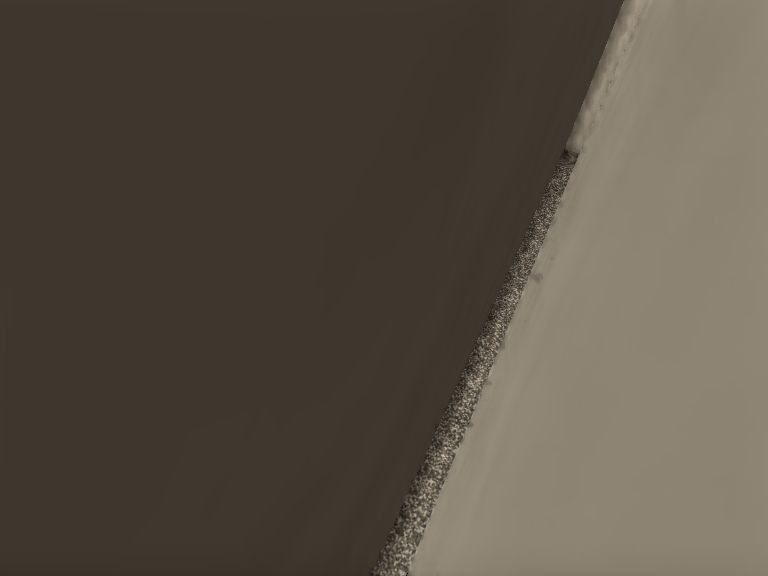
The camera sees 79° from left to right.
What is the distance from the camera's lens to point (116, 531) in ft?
0.402

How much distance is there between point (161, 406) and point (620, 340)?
12.2 cm

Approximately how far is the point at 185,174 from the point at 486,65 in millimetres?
251

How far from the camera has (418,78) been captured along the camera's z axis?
7.65 inches

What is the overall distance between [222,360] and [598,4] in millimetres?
1103

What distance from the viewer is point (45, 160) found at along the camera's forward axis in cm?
6.9

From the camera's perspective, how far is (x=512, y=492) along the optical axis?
190 mm

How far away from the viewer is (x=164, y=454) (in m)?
0.129

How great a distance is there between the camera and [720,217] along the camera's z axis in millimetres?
90

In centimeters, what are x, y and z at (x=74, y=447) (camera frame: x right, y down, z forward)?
(-6.5, 3.3, 9.7)

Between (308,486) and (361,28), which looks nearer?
(361,28)

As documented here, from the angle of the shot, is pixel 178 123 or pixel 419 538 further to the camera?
pixel 419 538

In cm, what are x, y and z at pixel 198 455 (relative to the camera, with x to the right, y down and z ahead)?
(-5.9, 5.3, 14.7)

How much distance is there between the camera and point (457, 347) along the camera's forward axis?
1.055m

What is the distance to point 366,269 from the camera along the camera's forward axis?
0.230m

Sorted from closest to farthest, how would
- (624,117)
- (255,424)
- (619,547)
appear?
(619,547) < (255,424) < (624,117)

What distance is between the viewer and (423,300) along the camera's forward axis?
1.352 ft

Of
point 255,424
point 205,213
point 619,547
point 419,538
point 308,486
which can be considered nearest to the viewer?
point 619,547

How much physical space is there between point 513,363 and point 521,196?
605 mm

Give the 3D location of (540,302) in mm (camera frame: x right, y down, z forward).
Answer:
(179, 17, 530)

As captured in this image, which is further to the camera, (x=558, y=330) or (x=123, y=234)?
(x=558, y=330)

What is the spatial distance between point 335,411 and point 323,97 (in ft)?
0.650
